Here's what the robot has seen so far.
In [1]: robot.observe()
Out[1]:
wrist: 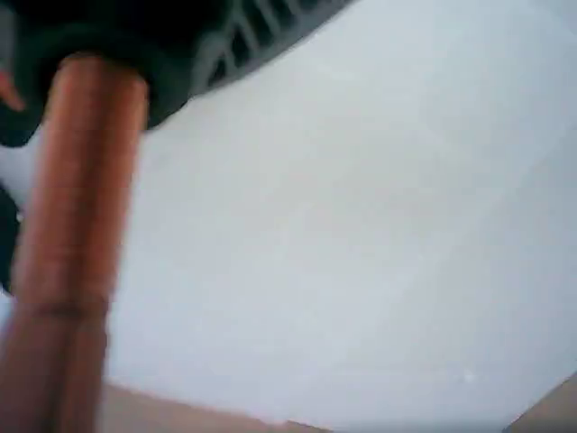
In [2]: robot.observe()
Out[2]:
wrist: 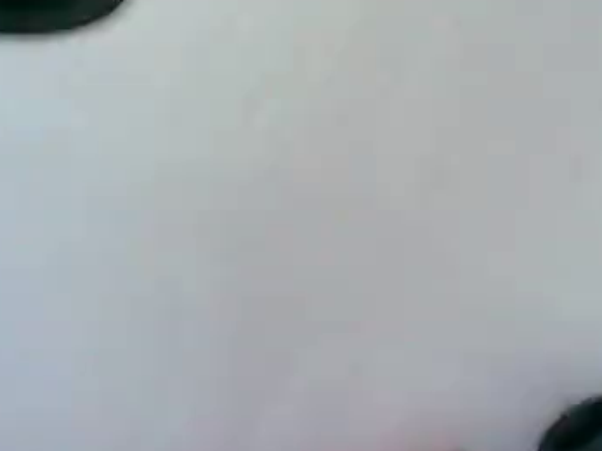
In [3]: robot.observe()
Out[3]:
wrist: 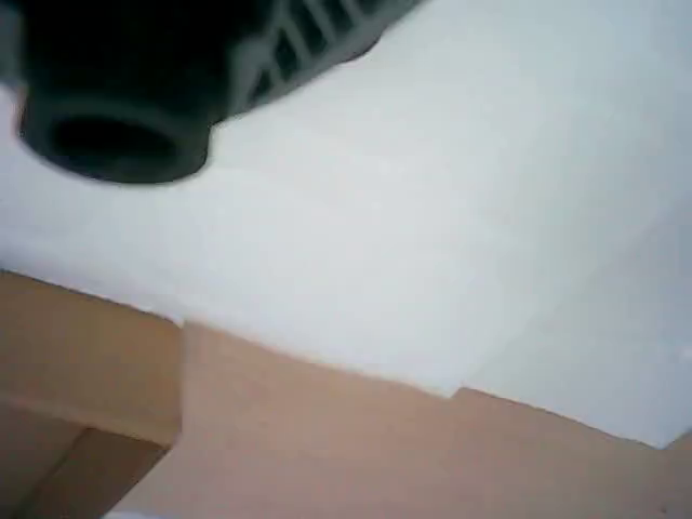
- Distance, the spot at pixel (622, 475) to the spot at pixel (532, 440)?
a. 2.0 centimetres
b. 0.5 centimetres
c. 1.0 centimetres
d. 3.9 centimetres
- d.
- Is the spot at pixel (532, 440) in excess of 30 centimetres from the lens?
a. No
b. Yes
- a.
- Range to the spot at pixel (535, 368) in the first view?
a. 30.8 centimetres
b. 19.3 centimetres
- b.
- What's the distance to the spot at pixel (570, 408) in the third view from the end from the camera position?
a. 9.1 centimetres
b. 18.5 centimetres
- b.
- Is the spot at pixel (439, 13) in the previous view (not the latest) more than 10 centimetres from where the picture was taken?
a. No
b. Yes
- b.
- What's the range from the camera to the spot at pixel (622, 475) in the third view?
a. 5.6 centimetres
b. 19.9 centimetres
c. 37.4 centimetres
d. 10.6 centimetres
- b.
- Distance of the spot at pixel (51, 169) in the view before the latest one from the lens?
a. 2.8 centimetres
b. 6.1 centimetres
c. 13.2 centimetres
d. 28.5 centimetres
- d.
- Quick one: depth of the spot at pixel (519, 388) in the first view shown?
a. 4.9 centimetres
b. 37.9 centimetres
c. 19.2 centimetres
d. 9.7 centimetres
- c.
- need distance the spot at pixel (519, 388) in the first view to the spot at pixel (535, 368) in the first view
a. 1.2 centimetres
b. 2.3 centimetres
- a.
